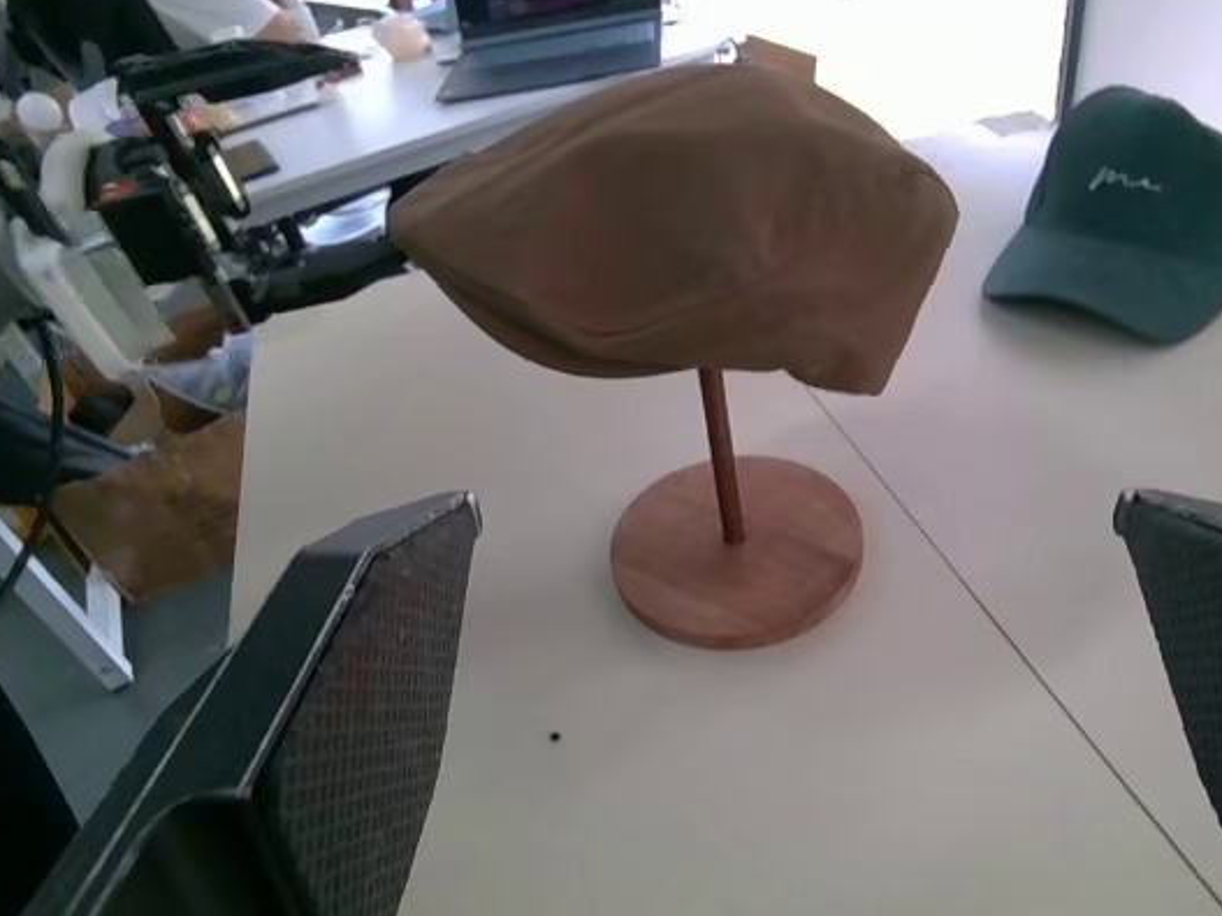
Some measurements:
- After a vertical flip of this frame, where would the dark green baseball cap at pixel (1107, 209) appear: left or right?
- Right
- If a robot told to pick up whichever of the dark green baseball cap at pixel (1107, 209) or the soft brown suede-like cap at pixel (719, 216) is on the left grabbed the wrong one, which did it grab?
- The dark green baseball cap
